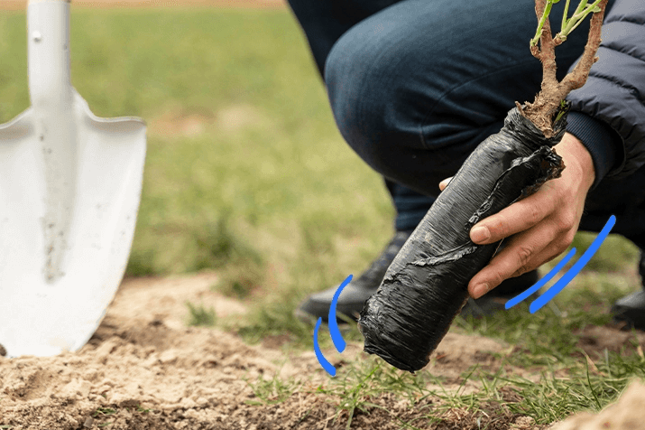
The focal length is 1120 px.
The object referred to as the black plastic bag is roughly 23.3 cm long.
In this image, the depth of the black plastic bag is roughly 86.2 cm.
